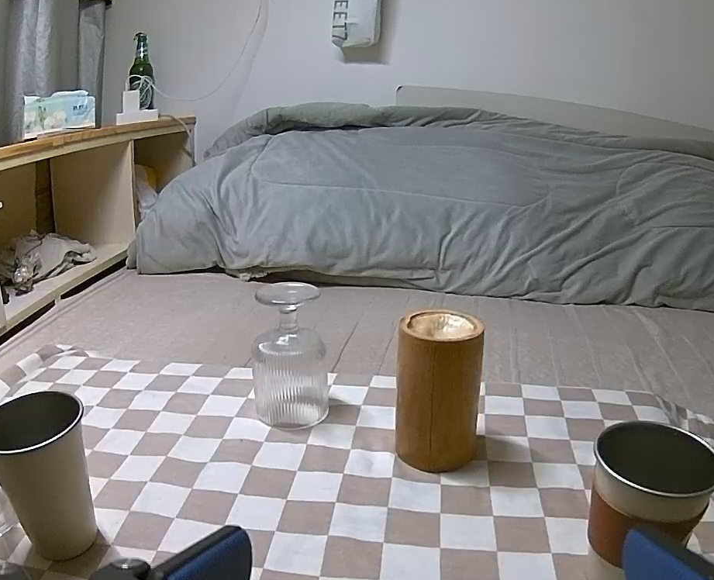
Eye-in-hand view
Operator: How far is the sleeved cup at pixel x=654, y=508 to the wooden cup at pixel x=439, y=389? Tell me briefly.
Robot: That's roughly 19.9 cm.
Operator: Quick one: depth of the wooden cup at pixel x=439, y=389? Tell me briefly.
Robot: About 43.5 cm.
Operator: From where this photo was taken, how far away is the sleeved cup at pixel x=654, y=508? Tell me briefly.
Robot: Close to 26.6 cm.
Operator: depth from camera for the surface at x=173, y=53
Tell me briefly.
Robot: 149.8 cm from the camera.
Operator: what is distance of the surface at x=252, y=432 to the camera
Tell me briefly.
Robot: About 51.4 cm from the camera.
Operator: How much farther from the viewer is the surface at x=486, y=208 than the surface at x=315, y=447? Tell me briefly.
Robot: 66.8 cm more distance.
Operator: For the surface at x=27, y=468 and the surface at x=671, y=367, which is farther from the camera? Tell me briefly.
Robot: It's the surface at x=671, y=367.
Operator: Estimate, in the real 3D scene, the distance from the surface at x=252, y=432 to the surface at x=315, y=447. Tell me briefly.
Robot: 6.6 cm
